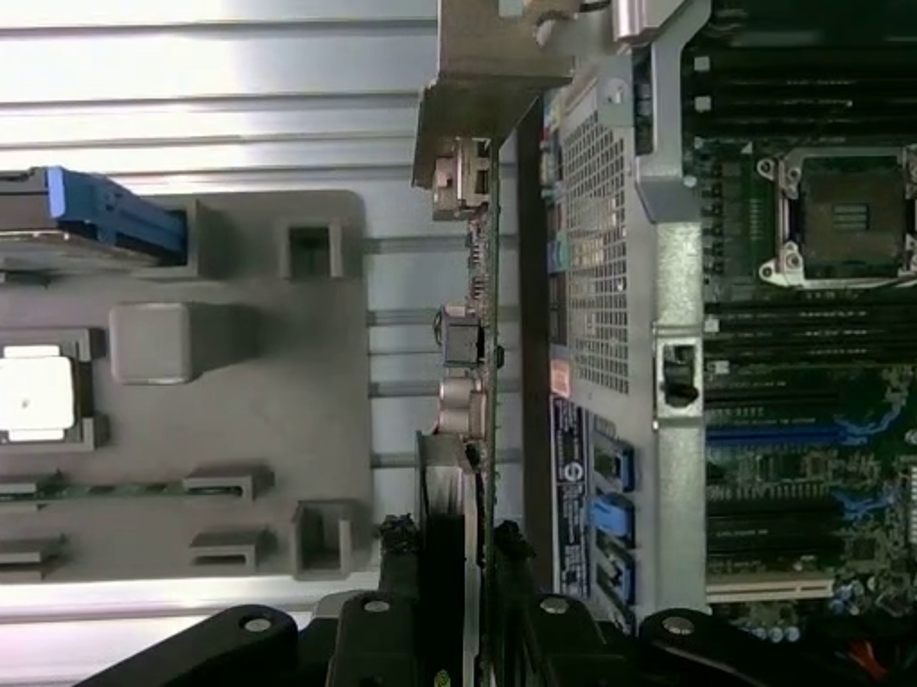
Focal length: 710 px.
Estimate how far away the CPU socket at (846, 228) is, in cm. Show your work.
Real size ~ 7.5 cm
Edge pixels: (845, 147), (848, 287)
Apparent size = sqrt((848 - 845)**2 + (287 - 147)**2) = 140 px
Distance = focal length * real size / apparent size = 710 * 7.5 / 140 = 38.0 cm
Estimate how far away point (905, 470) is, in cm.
38.2
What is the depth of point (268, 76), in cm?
38.6
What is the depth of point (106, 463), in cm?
38.2
